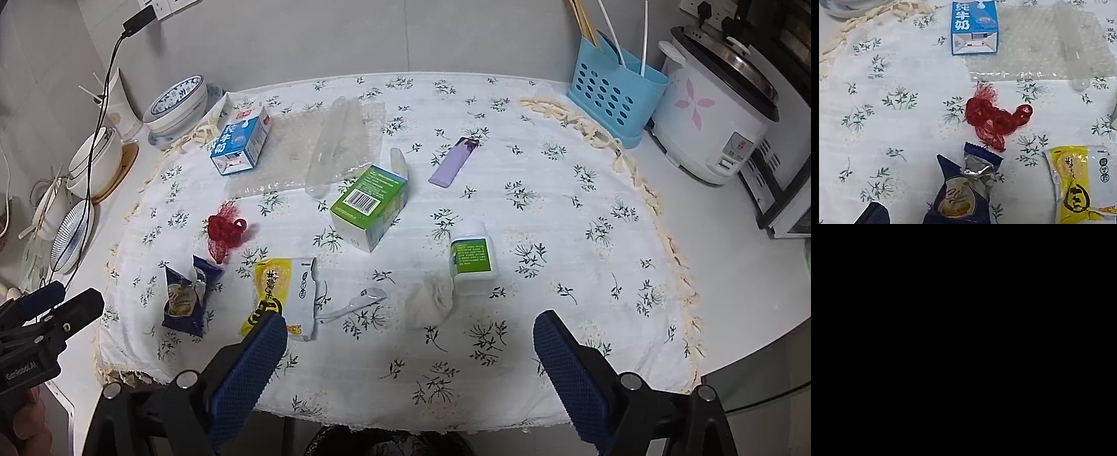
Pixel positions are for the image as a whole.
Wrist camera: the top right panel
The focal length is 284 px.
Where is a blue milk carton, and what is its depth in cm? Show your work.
Location: (974, 28)
Opposite edges: (950, 24), (998, 23)
Apparent size = sqrt((998 - 950)^2 + (24 - 23)^2) = 48 px
True size ≈ 6.4 cm
Distance from the camera = focal length * true size / apparent size = 284 * 6.4 / 48 = 37.9 cm
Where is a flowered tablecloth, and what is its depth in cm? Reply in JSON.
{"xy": [894, 101], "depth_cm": 34.1}
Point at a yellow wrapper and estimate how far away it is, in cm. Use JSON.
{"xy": [1079, 185], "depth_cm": 29.6}
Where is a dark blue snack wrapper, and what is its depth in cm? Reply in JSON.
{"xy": [964, 194], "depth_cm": 27.2}
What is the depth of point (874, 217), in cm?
9.5
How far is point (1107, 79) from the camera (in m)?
0.392
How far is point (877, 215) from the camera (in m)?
0.097
